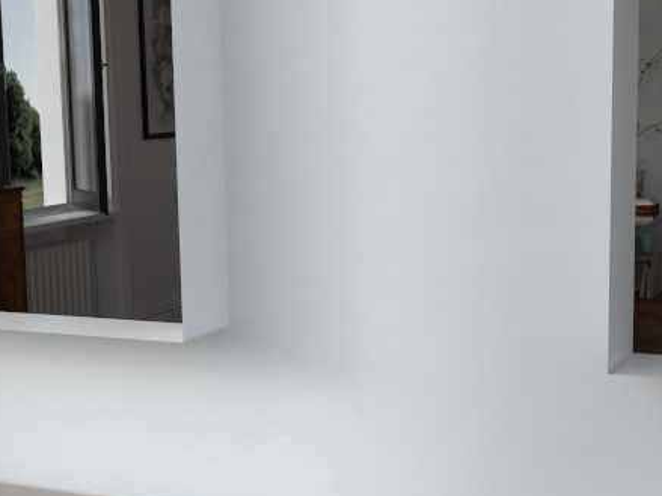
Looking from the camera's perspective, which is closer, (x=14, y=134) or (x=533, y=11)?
(x=533, y=11)

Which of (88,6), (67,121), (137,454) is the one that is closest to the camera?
(137,454)

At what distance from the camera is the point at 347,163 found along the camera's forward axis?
4.12 metres

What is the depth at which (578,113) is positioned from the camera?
382cm

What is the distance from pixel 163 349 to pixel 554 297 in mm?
1334

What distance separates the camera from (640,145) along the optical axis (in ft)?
34.8

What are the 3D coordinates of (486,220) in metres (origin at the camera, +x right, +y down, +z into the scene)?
(0.45, -0.08, 3.96)

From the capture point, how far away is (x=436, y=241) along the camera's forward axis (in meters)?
4.03

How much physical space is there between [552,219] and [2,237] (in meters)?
3.37

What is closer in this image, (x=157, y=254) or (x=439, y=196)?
(x=439, y=196)

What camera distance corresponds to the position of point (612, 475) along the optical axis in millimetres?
3897

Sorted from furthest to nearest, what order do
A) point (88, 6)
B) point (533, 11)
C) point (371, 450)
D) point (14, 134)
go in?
point (14, 134) → point (88, 6) → point (371, 450) → point (533, 11)

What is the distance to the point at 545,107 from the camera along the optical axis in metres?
3.86

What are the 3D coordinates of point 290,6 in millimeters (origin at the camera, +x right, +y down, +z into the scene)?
(-127, -737, 4136)

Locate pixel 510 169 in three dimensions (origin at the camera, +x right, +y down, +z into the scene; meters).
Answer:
(0.51, -0.22, 3.92)

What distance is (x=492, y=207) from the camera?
395 cm

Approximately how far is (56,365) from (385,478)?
4.16 feet

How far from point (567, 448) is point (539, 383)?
0.67ft

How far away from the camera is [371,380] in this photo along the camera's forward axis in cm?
417

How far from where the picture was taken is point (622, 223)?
3646 mm

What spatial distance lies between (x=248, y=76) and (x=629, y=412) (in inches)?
60.2

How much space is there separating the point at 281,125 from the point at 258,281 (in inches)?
19.7
